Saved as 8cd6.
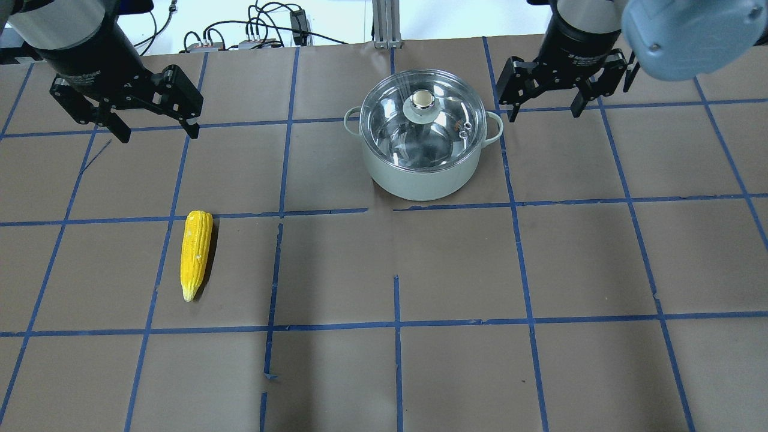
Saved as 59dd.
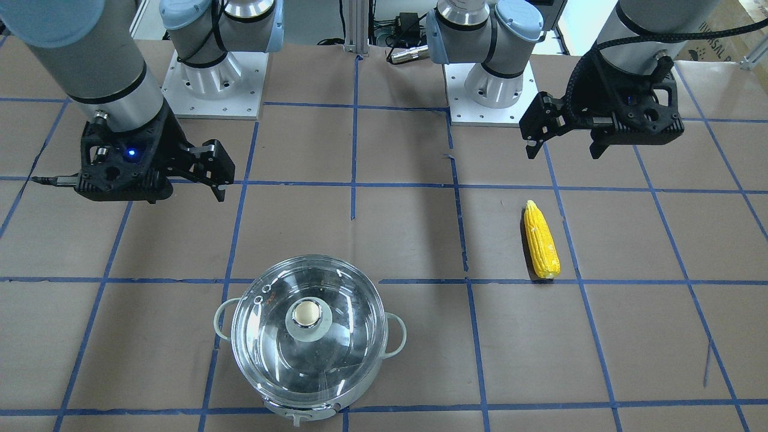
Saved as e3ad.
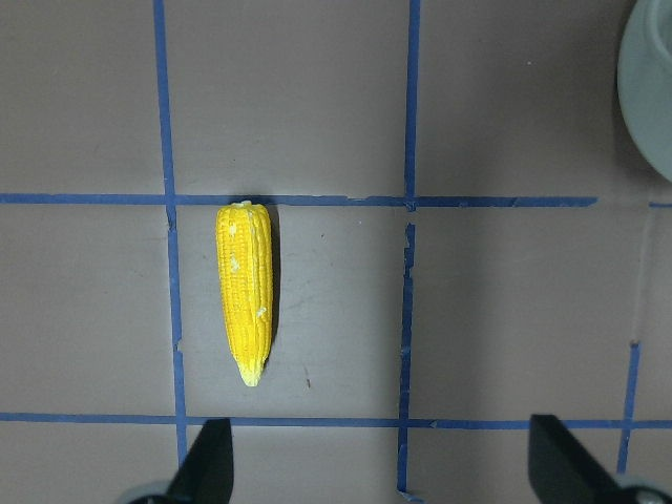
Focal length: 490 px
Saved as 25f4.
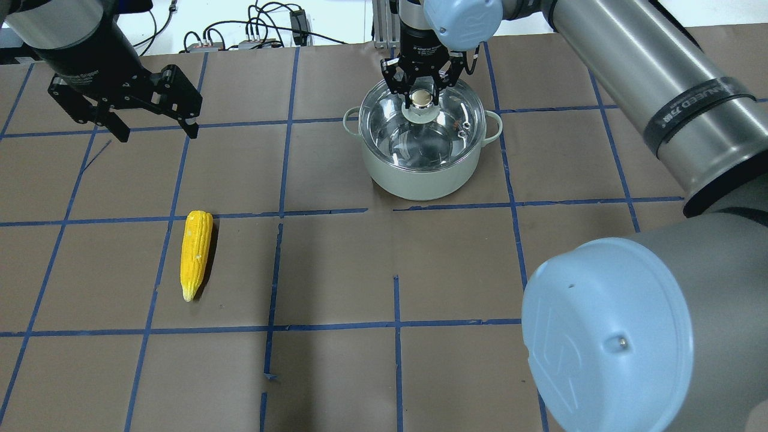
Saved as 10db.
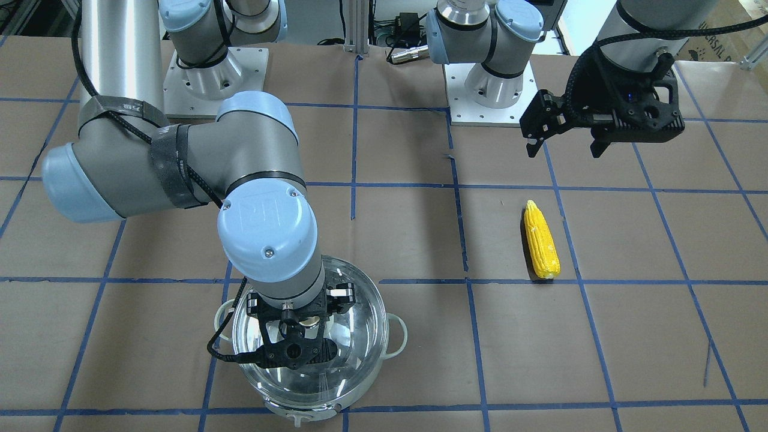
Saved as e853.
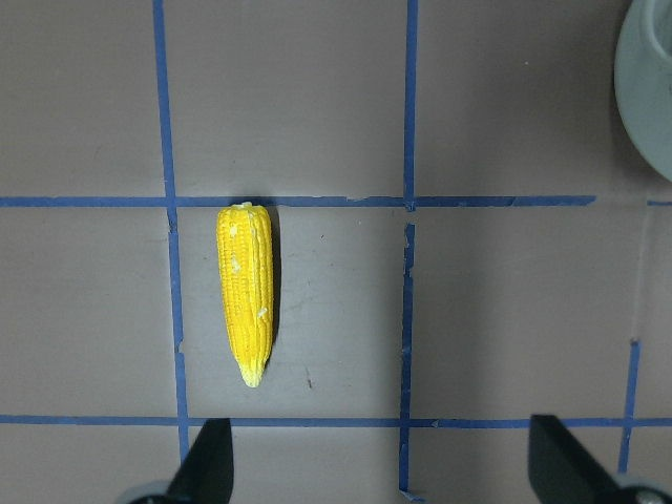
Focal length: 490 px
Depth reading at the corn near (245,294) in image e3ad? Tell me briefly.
Approximately 0.395 meters.

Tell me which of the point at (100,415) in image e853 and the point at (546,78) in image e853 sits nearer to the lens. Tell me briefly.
That's the point at (546,78) in image e853.

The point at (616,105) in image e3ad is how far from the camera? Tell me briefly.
That's 0.398 meters.

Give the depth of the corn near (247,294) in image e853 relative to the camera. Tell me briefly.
0.398 meters, roughly.

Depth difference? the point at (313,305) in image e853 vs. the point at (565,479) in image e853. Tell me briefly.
Depth difference is 0.331 meters.

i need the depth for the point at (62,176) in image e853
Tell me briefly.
It's 0.418 meters away.

